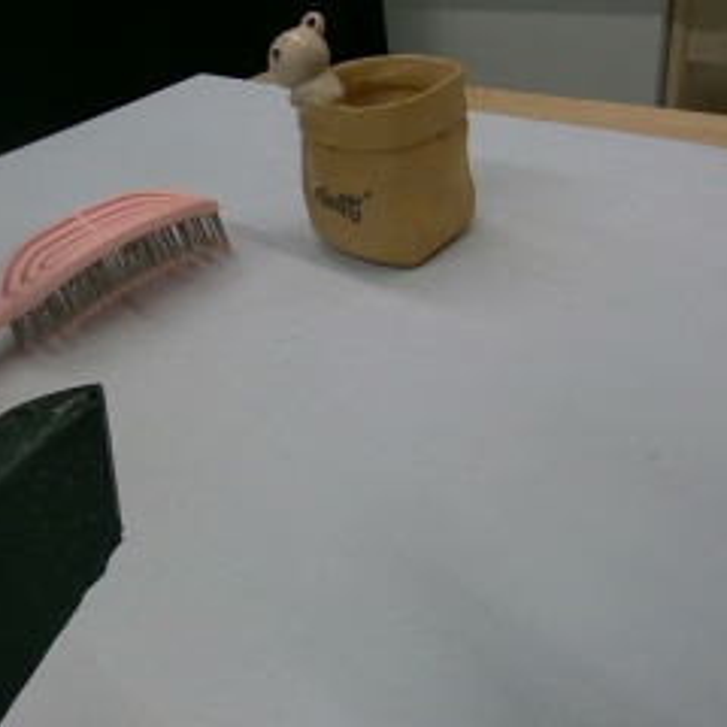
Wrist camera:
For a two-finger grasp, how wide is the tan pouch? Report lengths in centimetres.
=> 7.5 centimetres
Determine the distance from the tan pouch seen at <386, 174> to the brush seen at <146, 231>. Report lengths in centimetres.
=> 11.7 centimetres
